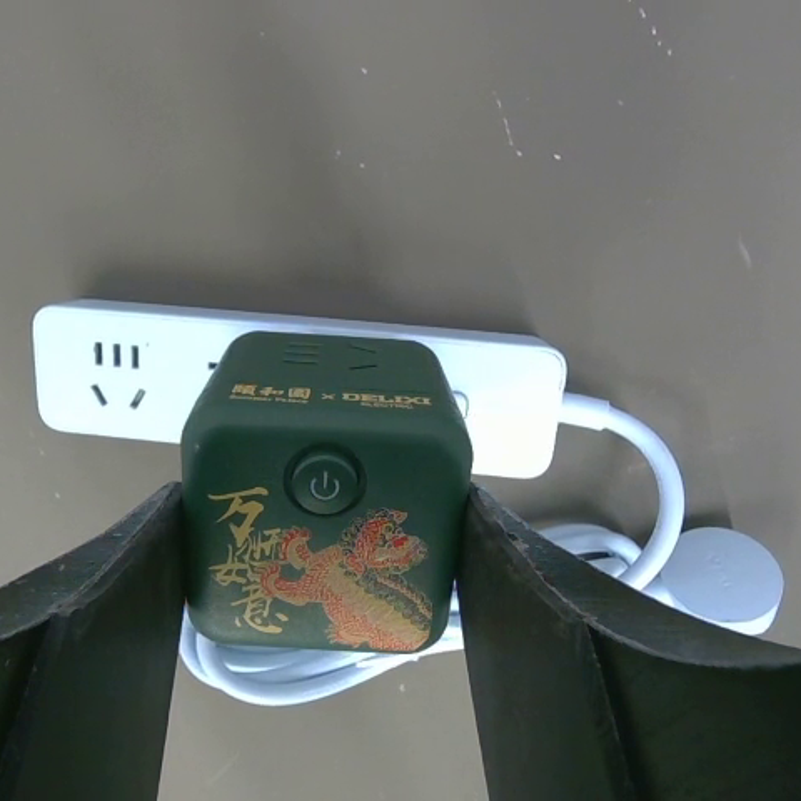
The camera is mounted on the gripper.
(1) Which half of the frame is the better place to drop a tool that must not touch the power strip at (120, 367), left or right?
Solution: right
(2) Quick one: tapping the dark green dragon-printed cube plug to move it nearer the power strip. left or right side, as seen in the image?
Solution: right
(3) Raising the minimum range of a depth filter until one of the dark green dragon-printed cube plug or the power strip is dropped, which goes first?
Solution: the dark green dragon-printed cube plug
